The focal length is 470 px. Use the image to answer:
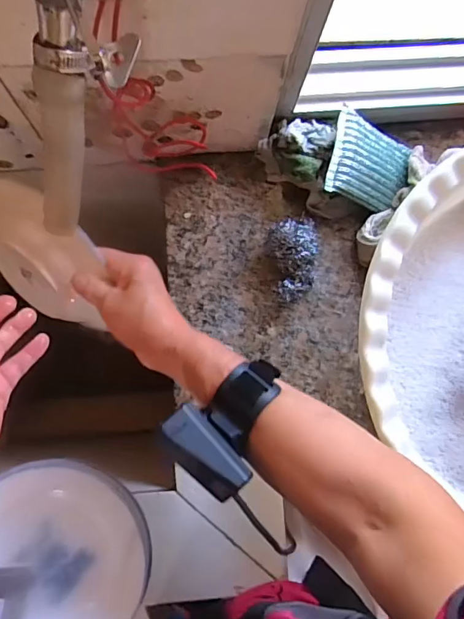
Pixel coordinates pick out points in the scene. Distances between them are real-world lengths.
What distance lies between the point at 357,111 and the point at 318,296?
194 millimetres

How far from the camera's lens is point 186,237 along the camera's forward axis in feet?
1.645

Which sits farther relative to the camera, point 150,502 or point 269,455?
point 150,502

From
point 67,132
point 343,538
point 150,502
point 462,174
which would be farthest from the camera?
point 150,502

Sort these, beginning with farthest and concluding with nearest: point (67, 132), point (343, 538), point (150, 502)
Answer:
point (150, 502)
point (343, 538)
point (67, 132)

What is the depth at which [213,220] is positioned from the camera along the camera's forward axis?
50.7 centimetres

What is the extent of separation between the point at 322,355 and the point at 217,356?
0.180 m

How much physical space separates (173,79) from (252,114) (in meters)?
0.096

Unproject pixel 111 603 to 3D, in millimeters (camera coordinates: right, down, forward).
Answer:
(-106, 258, 410)

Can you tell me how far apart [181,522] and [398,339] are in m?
0.276

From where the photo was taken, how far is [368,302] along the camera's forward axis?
372 millimetres

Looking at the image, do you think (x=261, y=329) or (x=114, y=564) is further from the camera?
(x=261, y=329)

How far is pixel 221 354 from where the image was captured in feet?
1.164

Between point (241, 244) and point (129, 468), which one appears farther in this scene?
point (129, 468)

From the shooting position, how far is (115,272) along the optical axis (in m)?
0.390

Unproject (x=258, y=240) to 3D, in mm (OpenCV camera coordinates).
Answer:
(28, -75, 505)

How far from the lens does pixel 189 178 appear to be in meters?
0.509

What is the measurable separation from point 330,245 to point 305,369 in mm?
140

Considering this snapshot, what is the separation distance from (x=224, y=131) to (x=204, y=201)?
0.075m

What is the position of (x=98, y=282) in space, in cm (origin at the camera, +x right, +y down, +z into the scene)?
(-11.2, -2.2, 39.0)

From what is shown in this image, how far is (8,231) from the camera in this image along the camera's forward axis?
0.406 meters

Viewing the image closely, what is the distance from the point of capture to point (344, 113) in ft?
1.543

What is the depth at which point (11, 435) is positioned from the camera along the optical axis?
95.3 cm
